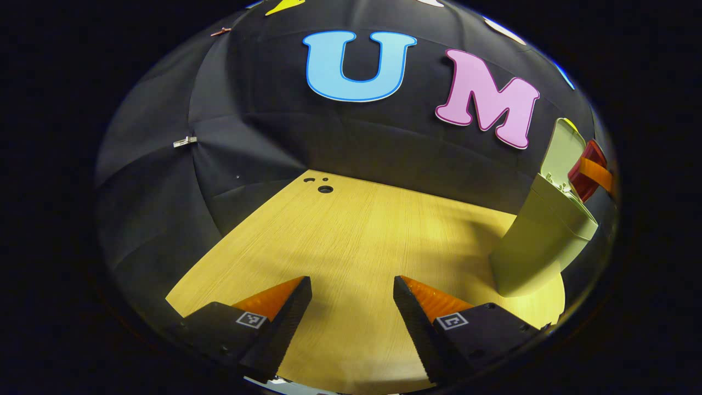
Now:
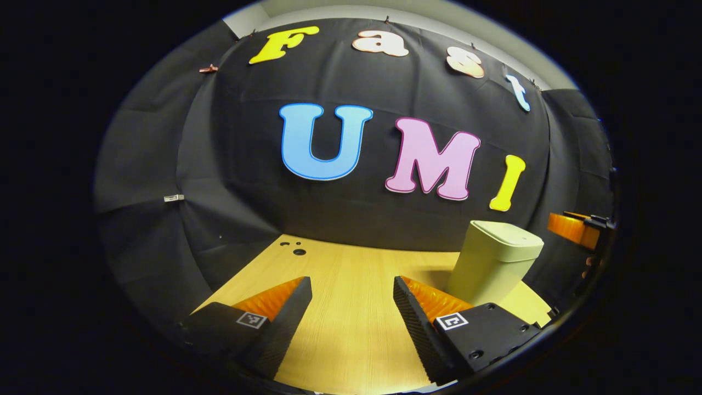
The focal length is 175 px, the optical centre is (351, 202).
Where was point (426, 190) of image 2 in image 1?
[484, 127]
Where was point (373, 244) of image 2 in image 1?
[413, 188]
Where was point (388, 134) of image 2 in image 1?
[437, 62]
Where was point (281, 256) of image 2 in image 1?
[303, 194]
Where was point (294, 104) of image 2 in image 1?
[321, 32]
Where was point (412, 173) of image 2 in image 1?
[467, 105]
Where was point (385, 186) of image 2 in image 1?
[435, 114]
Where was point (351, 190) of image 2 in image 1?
[392, 119]
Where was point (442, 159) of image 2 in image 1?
[501, 98]
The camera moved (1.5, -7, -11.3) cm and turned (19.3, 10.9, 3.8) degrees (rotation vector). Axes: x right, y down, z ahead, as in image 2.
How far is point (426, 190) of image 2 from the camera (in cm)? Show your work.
Same point in image 1: (484, 127)
Lens distortion: too large to triangulate
Depth ≈ 62.3 cm
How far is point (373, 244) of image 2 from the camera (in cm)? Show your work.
Same point in image 1: (413, 188)
Lens distortion: too large to triangulate
Depth ≈ 76.1 cm
